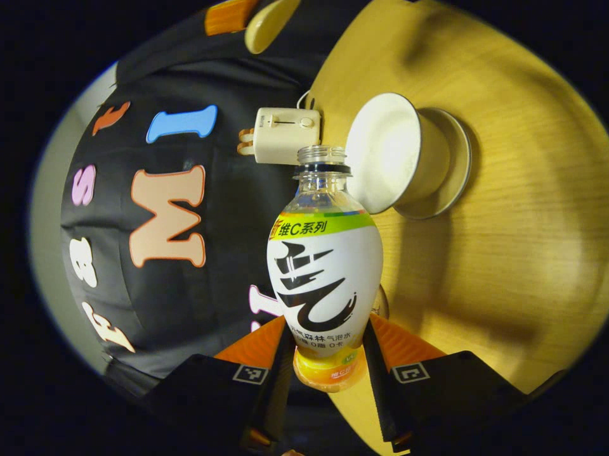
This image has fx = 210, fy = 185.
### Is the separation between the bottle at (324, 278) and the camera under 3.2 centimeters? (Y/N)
N

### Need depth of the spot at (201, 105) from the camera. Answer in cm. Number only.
55.8

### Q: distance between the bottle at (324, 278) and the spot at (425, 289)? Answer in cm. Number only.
9.4

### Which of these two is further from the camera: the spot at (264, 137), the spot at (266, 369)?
spot at (264, 137)

